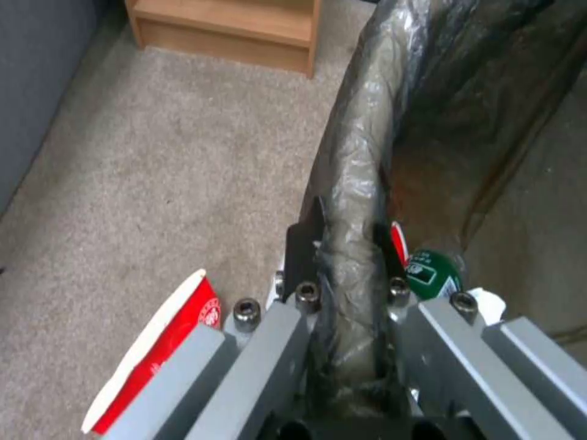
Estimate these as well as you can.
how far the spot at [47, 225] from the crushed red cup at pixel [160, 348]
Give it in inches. About 11.0 inches, straight-line.
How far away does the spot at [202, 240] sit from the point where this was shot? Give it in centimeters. It's 47.8 centimeters away.
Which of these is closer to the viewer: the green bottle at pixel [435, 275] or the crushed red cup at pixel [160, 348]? the green bottle
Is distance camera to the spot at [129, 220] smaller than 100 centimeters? yes
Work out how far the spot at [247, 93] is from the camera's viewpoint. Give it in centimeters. Looks like 63.8 centimeters.
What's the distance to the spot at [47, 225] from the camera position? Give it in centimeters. Approximately 46.0 centimeters.
